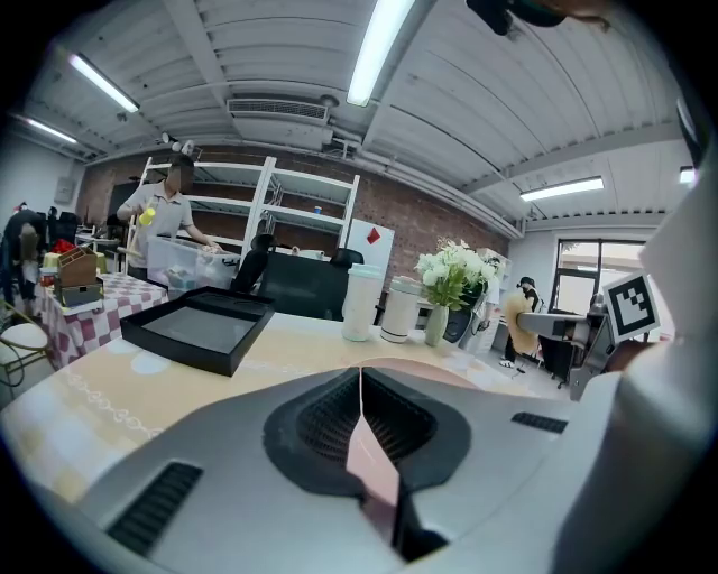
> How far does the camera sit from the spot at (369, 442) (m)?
0.139
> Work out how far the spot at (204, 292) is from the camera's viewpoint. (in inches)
15.3
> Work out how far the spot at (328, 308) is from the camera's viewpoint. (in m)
1.290
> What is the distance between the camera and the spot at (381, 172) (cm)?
219.5
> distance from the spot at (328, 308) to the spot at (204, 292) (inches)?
36.9
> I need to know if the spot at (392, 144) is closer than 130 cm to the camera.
No.
